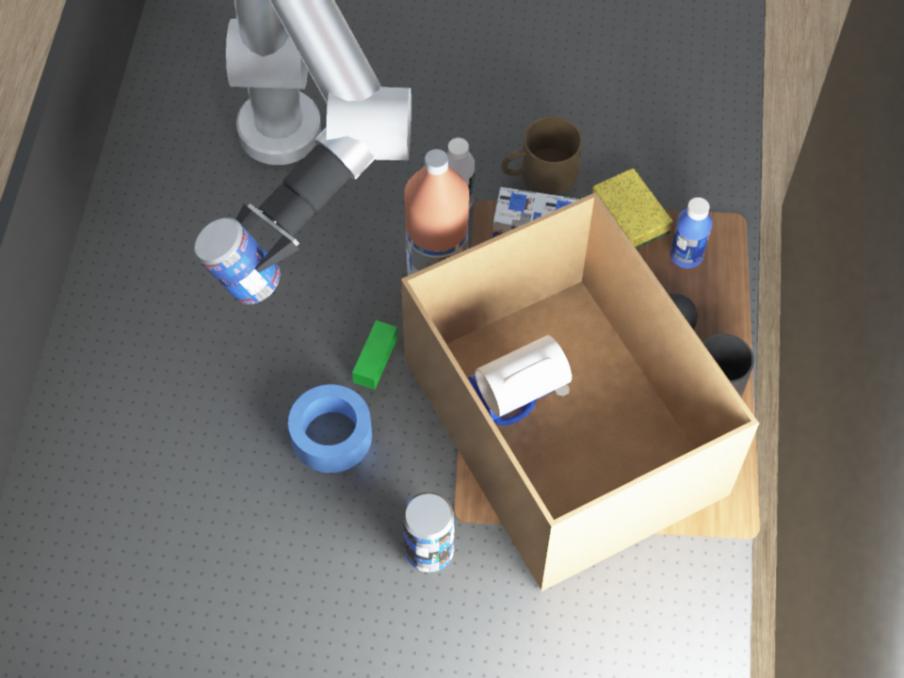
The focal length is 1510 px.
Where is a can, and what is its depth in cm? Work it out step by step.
Location: (428, 531)
Opposite edges: (403, 532), (453, 532)
Span in pixels = 453 - 403 = 50 px
Actual span ≈ 6.4 cm
Distance from the camera = focal length · actual span / span in pixels = 1510 · 6.4 / 50 = 193.3 cm
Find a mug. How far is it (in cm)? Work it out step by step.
Location: (523, 375)
Opposite edges: (512, 352), (534, 398)
Span in pixels = √((534 - 512)² + (398 - 352)²) = 51 px
Actual span ≈ 6.7 cm
Distance from the camera = focal length · actual span / span in pixels = 1510 · 6.7 / 51 = 198.4 cm
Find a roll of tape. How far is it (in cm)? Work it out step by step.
Location: (321, 405)
Opposite edges: (330, 385), (330, 472)
Span in pixels = 472 - 385 = 87 px
Actual span ≈ 12.2 cm
Distance from the camera = focal length · actual span / span in pixels = 1510 · 12.2 / 87 = 211.7 cm
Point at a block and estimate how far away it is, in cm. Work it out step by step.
Location: (375, 354)
Opposite edges: (361, 385), (388, 324)
Span in pixels = √((388 - 361)² + (385 - 324)²) = 67 px
Actual span ≈ 9.8 cm
Distance from the camera = focal length · actual span / span in pixels = 1510 · 9.8 / 67 = 220.9 cm
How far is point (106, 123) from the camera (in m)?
2.397
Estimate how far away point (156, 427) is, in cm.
214.4
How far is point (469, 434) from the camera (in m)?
2.023
